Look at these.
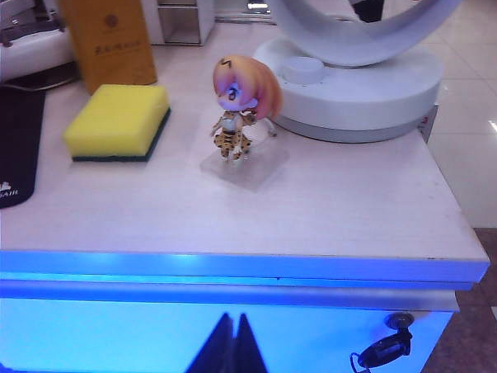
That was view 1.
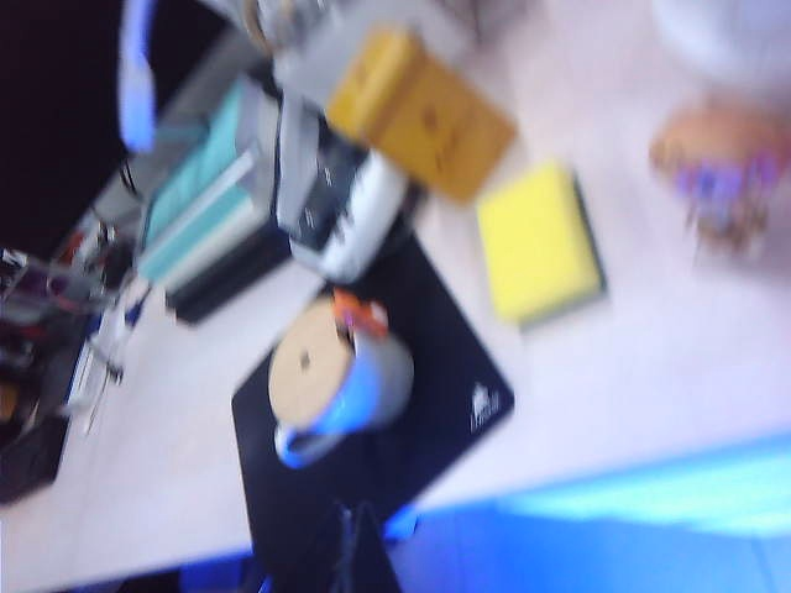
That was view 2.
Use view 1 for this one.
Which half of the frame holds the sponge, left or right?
Left.

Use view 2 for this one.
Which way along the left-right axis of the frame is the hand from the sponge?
Left.

